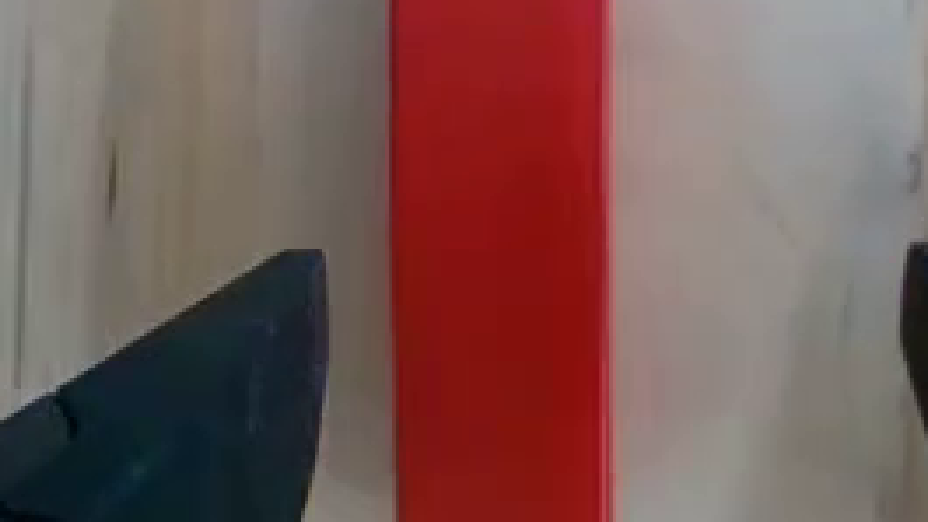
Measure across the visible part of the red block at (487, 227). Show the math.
Real size ≈ 2.4 cm
Endpoints: (393, 228), (607, 227)
Size in the image = √((607 - 393)² + (228 - 227)²) = 214 px
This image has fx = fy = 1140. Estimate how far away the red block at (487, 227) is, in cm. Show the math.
Depth = focal length × real size / size in the image = 1140 × 2.4 / 214 = 12.8 cm
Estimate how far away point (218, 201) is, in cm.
14.2
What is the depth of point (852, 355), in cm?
13.5
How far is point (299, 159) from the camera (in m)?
0.14
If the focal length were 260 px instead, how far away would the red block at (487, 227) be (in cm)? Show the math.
Depth = focal length × real size / size in the image = 260 × 2.4 / 214 = 2.9 cm
